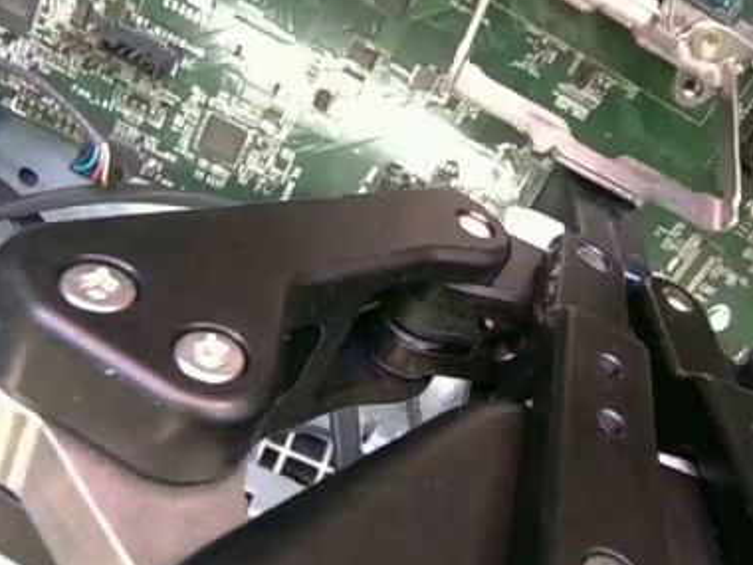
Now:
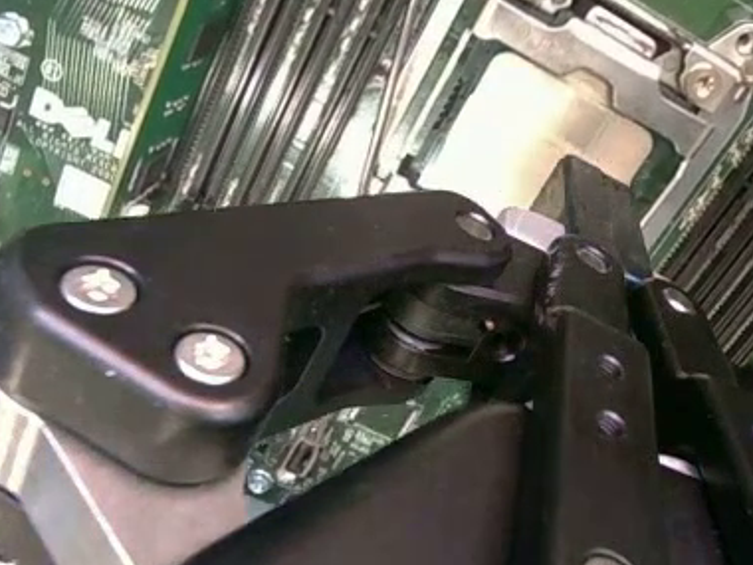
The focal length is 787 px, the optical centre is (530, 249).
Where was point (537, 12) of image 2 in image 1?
out of view
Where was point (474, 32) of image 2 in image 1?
out of view
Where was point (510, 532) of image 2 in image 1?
on the gripper
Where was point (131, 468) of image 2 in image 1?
on the gripper
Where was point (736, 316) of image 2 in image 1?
out of view
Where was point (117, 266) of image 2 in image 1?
on the gripper
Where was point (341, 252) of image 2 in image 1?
on the gripper
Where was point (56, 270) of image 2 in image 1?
on the gripper
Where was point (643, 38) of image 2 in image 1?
out of view
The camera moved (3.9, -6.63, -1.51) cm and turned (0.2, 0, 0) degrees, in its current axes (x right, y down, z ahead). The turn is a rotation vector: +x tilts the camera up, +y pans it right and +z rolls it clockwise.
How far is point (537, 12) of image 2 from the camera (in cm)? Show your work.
In image 1: out of view, so can't triangulate
Depth by eye ≈ 17.7 cm
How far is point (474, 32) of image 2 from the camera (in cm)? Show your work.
In image 1: out of view, so can't triangulate
Depth by eye ≈ 17.5 cm
